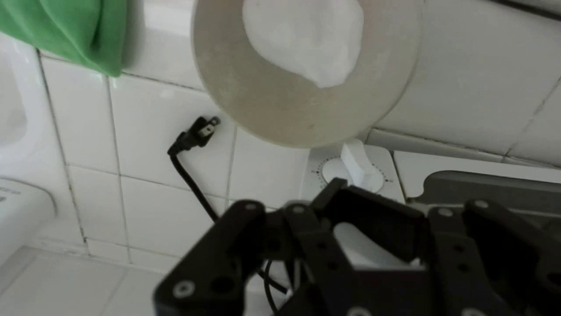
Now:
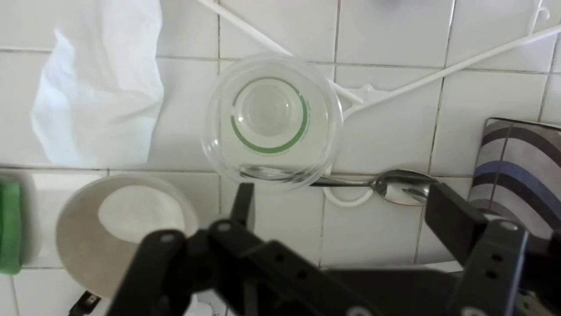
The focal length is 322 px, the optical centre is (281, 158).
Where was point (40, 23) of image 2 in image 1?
out of view
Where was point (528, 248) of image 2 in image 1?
on the gripper
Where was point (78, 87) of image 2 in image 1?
out of view
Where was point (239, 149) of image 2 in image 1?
out of view
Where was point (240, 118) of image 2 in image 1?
out of view
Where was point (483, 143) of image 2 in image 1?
out of view
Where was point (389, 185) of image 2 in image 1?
out of view
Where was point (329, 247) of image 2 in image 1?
[537, 132]
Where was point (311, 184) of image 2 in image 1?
out of view
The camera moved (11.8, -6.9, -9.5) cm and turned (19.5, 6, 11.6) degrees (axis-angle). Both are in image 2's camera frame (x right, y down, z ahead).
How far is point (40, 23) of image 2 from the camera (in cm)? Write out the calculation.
Match in image 1: out of view, so can't triangulate
Depth by eye ≈ 28.8 cm
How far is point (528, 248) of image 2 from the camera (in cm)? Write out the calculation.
Match in image 1: it moves with the camera, so can't triangulate
Depth by eye ≈ 11.0 cm
